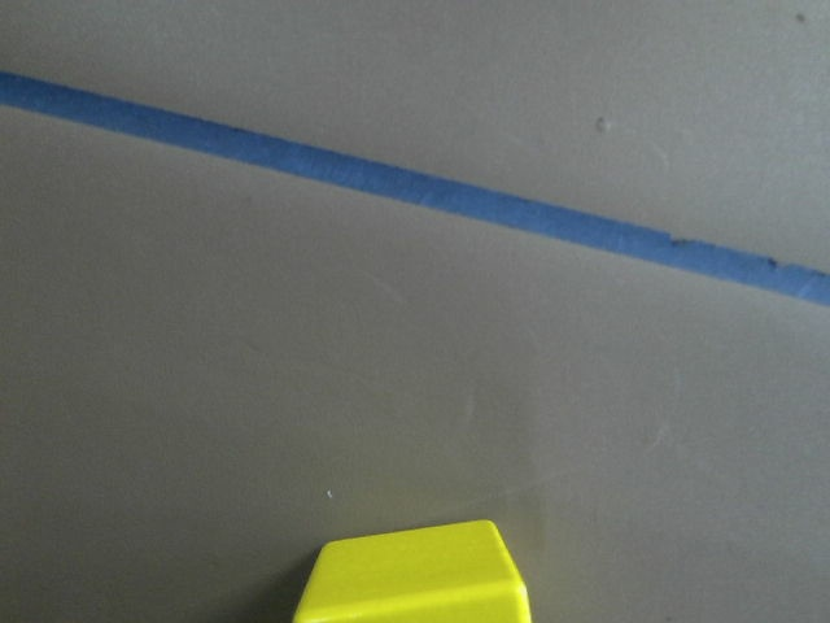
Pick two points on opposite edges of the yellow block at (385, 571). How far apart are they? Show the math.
Physical size ≈ 5.1 cm
Edge pixels: (313, 571), (518, 571)
Size in the image = 518 − 313 = 205 px
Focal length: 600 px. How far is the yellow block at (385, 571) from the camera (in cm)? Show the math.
Distance = focal length × physical size ÷ size in the image = 600 × 5.1 ÷ 205 = 14.9 cm
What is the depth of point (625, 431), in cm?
17.6
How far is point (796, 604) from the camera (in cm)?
17.4
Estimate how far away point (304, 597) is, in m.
0.135
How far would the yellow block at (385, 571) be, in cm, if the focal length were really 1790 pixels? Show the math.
Distance = focal length × physical size ÷ size in the image = 1790 × 5.1 ÷ 205 = 44.5 cm
